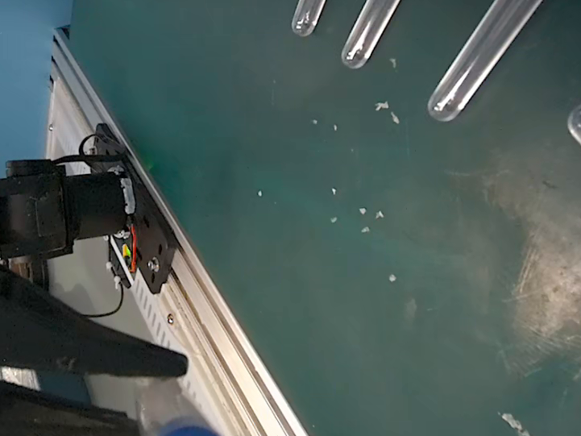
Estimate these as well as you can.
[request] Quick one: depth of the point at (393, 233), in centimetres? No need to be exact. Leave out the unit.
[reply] 30
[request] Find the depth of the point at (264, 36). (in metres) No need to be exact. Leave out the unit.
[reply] 0.36
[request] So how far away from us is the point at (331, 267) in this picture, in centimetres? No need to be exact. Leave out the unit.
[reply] 34
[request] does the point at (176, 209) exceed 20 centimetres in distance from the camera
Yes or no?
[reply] yes
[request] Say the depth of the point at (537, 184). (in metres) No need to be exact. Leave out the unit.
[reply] 0.24
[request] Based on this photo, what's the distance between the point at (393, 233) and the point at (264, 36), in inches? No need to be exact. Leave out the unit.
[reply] 6
